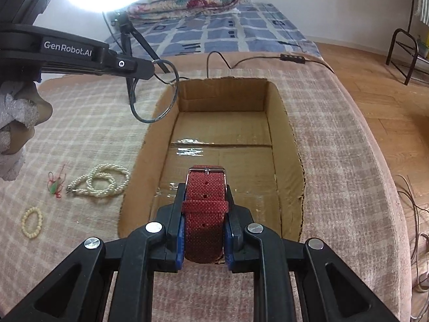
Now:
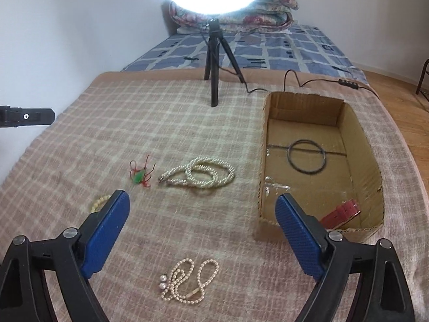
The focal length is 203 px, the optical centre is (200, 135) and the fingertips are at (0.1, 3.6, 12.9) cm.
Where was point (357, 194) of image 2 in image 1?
[279, 198]
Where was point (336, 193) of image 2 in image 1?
[249, 198]
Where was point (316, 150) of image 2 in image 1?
[229, 144]
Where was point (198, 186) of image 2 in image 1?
[95, 195]
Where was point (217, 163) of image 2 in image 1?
[117, 169]
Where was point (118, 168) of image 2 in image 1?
[41, 180]
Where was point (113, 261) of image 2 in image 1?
[37, 269]
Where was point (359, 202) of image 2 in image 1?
[281, 210]
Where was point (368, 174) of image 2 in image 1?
[292, 172]
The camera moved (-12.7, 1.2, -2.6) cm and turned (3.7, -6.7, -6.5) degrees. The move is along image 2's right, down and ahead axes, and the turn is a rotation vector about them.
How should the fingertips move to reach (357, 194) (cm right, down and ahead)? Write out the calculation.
Same point in image 1: (279, 198)
Lens distortion: too large to triangulate
Depth ≈ 23.0 cm
Right of the camera ≈ 23.9 cm
Down from the camera ≈ 8.9 cm
From the fingertips = (right, down, depth) − fingertips = (23.9, 8.9, 23.0) − (0.1, 3.6, 12.9) = (23.8, 5.3, 10.1) cm
Between the fingers? no
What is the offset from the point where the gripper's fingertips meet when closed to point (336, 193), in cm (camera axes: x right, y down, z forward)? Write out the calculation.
Same point in image 1: (249, 198)
Lens distortion: too large to triangulate
Depth ≈ 24.2 cm
Right of the camera ≈ 20.2 cm
Down from the camera ≈ 8.5 cm
From the fingertips = (right, down, depth) − fingertips = (20.2, 8.5, 24.2) − (0.1, 3.6, 12.9) = (20.1, 4.9, 11.3) cm
Between the fingers? no
